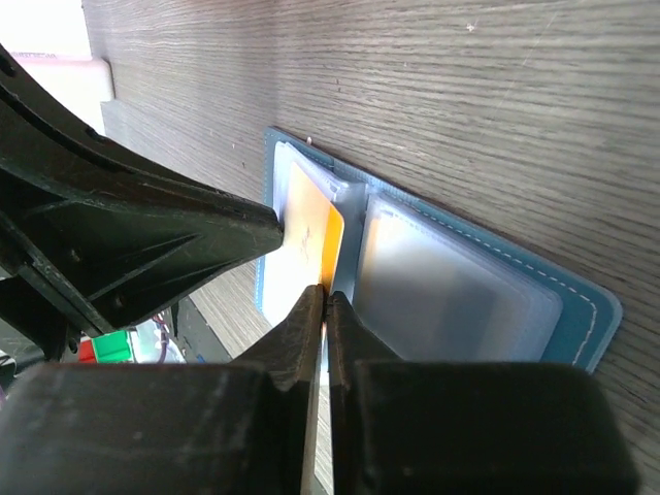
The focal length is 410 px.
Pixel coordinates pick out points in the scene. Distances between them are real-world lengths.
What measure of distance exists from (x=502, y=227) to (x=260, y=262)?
142mm

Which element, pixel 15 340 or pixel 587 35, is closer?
pixel 587 35

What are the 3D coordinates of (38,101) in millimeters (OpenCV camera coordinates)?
(-94, -47, 128)

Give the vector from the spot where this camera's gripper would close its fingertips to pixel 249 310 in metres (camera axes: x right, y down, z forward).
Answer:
(-0.051, 0.024, 0.115)

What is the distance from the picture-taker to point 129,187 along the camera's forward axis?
13.7 cm

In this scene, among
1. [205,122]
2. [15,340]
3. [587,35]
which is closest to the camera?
[587,35]

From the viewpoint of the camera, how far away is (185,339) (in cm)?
43.3

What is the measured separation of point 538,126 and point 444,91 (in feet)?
0.093

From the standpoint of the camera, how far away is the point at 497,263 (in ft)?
0.332

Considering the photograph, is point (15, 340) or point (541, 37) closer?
point (541, 37)

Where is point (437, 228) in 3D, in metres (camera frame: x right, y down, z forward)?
(0.030, -0.005, 0.115)

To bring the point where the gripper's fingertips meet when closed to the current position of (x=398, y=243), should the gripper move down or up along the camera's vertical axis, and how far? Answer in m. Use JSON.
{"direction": "up", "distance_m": 0.019}

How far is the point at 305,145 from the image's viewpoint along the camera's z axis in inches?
6.53

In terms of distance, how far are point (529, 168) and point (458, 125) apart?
0.075ft

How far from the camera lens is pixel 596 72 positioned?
3.09 inches

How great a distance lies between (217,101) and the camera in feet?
0.776

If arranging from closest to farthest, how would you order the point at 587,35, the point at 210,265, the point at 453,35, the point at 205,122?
the point at 587,35
the point at 453,35
the point at 210,265
the point at 205,122

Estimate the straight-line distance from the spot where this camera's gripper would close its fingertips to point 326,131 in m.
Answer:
0.063

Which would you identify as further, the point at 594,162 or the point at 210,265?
the point at 210,265

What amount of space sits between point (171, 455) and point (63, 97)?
1.827ft

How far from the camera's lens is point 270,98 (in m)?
0.185

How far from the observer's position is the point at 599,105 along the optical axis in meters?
0.079

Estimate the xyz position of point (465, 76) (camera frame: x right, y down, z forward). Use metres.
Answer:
(0.034, -0.043, 0.102)

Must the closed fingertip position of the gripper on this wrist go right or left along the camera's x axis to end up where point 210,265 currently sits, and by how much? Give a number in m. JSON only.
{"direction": "left", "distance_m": 0.050}

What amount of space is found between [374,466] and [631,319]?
3.10 inches

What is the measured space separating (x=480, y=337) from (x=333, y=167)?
8.2 cm

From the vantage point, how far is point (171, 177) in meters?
0.156
